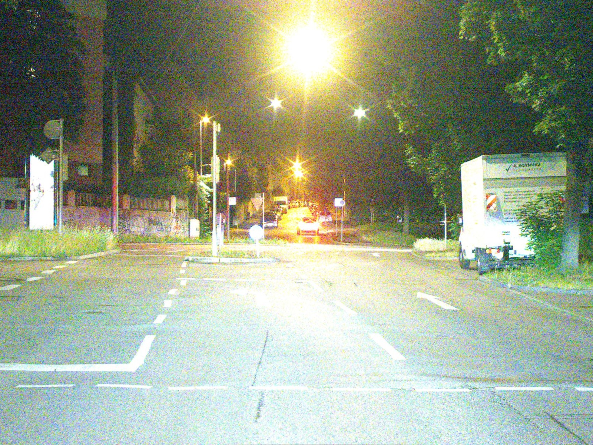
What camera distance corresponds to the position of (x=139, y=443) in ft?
28.3

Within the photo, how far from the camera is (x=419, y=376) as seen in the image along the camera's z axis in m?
12.1

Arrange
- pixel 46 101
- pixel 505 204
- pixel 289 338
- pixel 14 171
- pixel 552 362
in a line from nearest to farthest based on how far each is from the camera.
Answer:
pixel 552 362, pixel 289 338, pixel 505 204, pixel 46 101, pixel 14 171

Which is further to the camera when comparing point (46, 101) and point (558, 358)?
point (46, 101)

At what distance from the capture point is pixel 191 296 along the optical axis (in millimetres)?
22665

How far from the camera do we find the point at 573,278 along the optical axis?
2713 cm

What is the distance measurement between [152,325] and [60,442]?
857 centimetres

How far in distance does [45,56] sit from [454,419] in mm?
42694

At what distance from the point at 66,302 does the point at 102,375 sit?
30.1 feet

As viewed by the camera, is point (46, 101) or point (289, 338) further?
point (46, 101)

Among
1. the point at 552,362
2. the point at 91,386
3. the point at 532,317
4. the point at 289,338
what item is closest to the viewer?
the point at 91,386

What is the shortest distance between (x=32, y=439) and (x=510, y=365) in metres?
6.09

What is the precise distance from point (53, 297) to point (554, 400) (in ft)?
43.4

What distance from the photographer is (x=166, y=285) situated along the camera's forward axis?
2599cm

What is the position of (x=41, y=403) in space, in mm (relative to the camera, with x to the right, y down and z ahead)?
(-2078, 1462, 10388)

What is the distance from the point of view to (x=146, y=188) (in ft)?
232

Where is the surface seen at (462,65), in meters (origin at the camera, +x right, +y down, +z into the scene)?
(5.70, -5.37, 43.51)

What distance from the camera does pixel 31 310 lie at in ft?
63.6

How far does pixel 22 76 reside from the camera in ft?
160

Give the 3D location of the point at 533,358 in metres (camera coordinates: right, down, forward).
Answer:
(2.63, 1.49, 14.07)

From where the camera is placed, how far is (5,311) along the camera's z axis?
1921cm

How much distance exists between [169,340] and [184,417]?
5593 mm

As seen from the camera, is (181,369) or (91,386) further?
(181,369)
